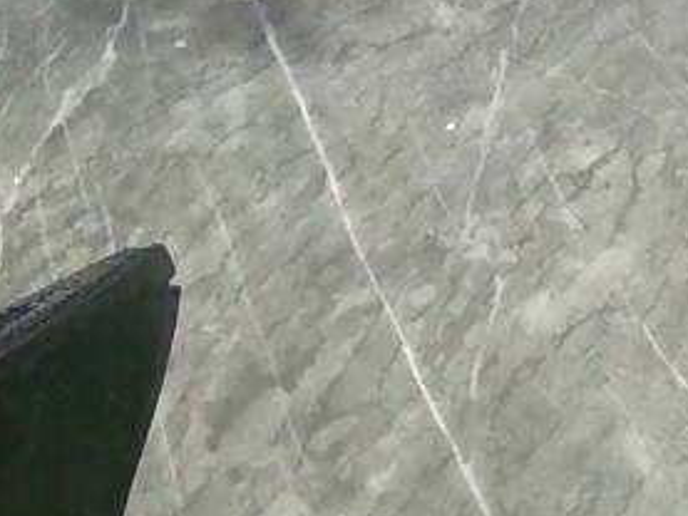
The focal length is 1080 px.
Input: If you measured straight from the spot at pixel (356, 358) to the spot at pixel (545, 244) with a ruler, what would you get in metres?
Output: 0.077 meters
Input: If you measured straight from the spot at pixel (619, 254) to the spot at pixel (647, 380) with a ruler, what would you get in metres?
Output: 0.048 meters
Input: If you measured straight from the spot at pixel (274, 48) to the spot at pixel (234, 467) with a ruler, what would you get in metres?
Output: 0.167 meters
